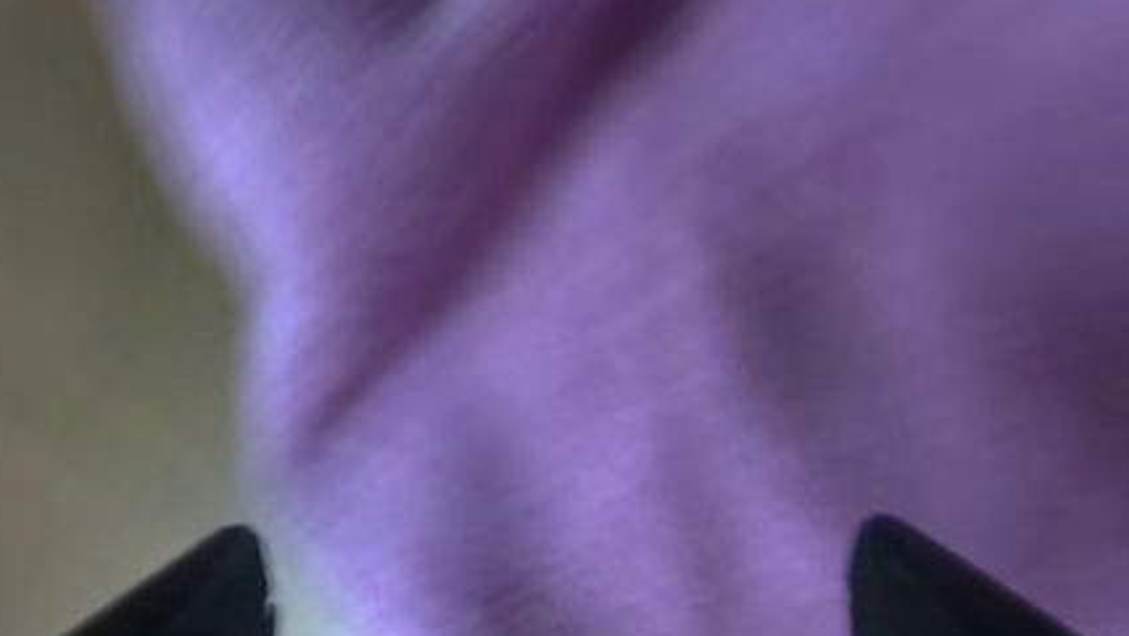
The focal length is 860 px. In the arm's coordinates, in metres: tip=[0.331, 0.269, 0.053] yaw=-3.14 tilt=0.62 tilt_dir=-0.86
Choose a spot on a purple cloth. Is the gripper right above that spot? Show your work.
Purple cloth: pixel (776, 151)
Spot straight below the gripper: (694, 482)
Offset right in the image ~ 0.014 m
Offset up in the image ~ 0.058 m
Image right, in the arm's axes = (cos(yaw), sin(yaw)) = (cos(-3.14), sin(-3.14)) = (-1.000, -0.002)
Image up, in the arm's axes = (-sin(yaw), cos(yaw)) = (0.002, -1.000)
Move = offset right * image right + offset up * image up = 0.014 * (-1.000, -0.002) + 0.058 * (0.002, -1.000) = (-0.014, -0.058) m
Target = tip + move = (0.331, 0.269) + (-0.014, -0.058) = (0.317, 0.211) m
Length of the move = sqrt((-0.014)**2 + (-0.058)**2) = 0.060 m
Lined up (within 0.02 m)? 0.060 >= 0.02, so no
